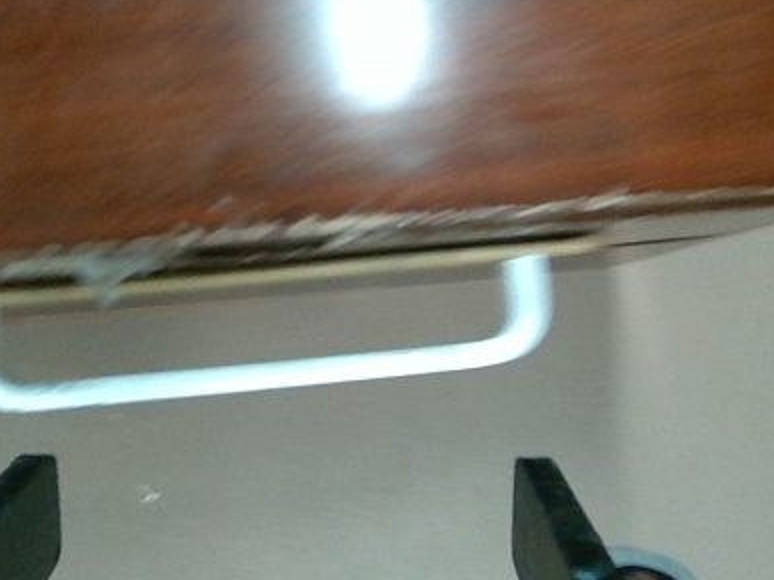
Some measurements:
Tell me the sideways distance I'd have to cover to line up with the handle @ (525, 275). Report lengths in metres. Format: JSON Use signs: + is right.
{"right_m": 0.066}
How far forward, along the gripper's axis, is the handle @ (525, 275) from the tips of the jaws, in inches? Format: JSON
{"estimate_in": 2.7}
